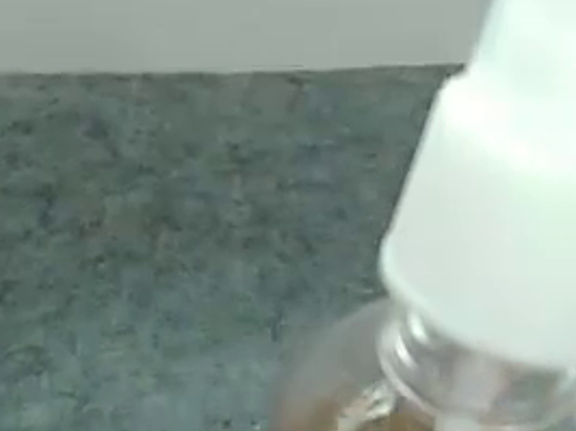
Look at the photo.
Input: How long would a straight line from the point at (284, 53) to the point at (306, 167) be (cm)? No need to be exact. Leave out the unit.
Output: 5
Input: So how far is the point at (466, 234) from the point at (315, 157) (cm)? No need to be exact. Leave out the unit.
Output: 20
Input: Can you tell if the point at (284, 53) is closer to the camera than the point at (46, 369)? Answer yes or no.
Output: no
